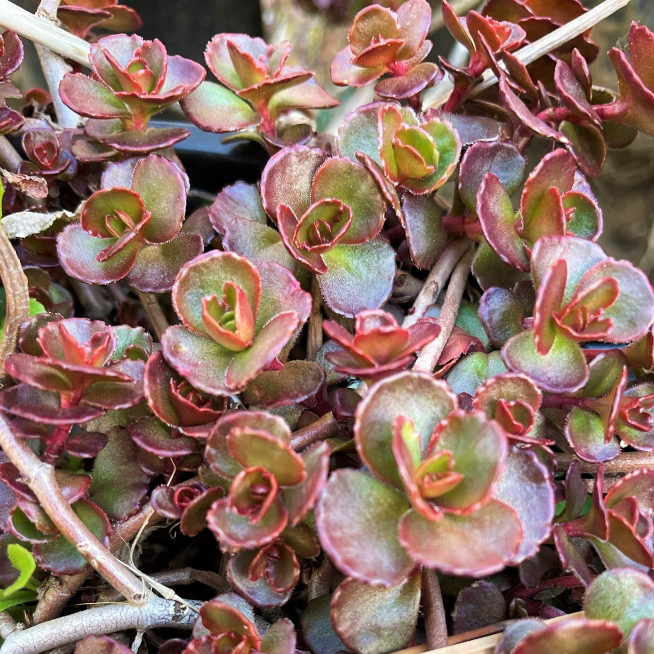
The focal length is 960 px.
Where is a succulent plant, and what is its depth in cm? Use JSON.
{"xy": [130, 91], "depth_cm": 16.8}
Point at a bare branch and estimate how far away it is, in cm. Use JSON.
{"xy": [436, 280], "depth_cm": 17.6}
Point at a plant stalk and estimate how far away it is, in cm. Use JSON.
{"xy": [76, 581], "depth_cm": 15.8}
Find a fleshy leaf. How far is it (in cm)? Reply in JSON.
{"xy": [360, 517], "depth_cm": 13.3}
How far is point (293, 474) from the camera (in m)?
0.134
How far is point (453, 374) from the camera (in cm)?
16.2
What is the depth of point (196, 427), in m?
0.147
